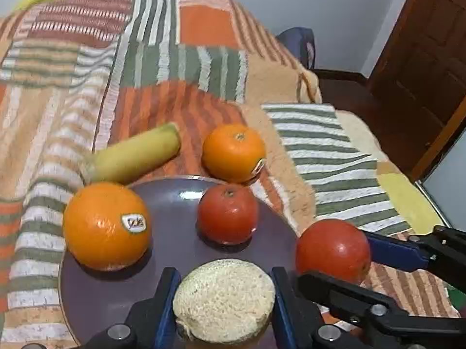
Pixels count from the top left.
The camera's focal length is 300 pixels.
Operator: in this photo, which way does the red tomato @ (226, 207) have to slide to end up at the dark purple round plate @ (96, 299): right or left?
Robot: Left
Operator: Considering only width, is the red tomato @ (226, 207) too wide to pass between fingers opened to 70 mm? (Y/N)
Robot: N
Operator: For moving the dark purple round plate @ (96, 299) to the red tomato @ (226, 207), state the direction in the image: up or down.
Robot: Up
